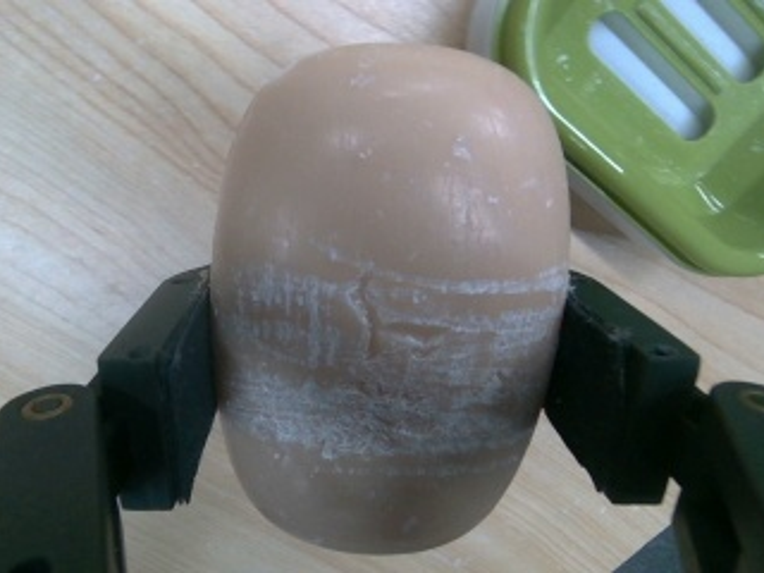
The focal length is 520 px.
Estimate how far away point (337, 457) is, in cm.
7.9
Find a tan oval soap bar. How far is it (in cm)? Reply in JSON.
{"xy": [390, 297], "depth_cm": 7.0}
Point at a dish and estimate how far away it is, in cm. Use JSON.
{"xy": [700, 132], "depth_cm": 13.6}
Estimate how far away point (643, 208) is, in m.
0.116
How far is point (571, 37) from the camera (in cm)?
11.9
